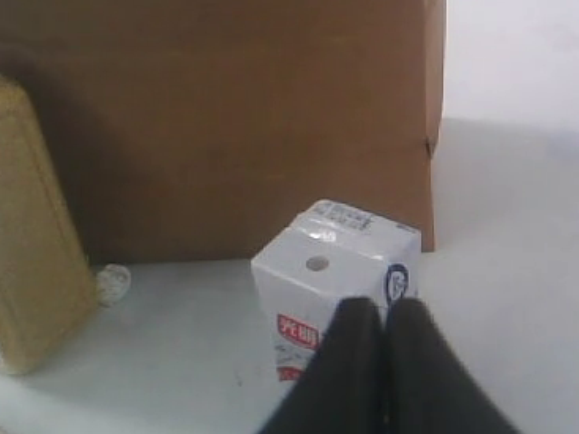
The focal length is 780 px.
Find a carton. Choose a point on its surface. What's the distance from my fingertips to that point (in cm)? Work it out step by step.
Where the fingertips would meet: pixel (365, 356), depth ≈ 12.0 cm
Carton: pixel (325, 281), depth ≈ 26.4 cm
Forward = object depth - fingertip depth = 26.4 - 12.0 = 14.4 cm
Right of the fingertips ≈ -1.4 cm
Down from the fingertips ≈ 1.3 cm
Total distance = √(forward² + right² + down²) = √(14.4² + (-1.4)² + 1.3²) = 14.5 cm
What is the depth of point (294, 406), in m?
0.083
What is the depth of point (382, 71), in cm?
34.5
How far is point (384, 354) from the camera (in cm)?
9.8
